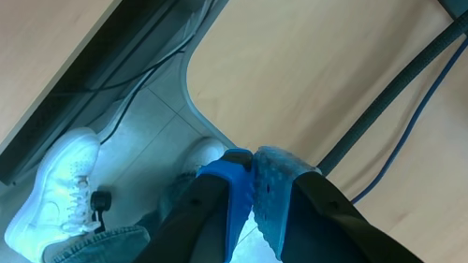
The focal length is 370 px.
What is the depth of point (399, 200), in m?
0.414
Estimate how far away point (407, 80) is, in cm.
34.5
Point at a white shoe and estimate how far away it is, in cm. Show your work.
Position in the image: (55, 214)
Opposite edges: (34, 182), (92, 212)
Apparent span = sqrt((92 - 34)**2 + (212 - 182)**2) = 65 px
Physical span ~ 11.4 cm
Depth = focal length * physical span / apparent span = 370 * 11.4 / 65 = 64.9 cm
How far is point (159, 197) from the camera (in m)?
1.252
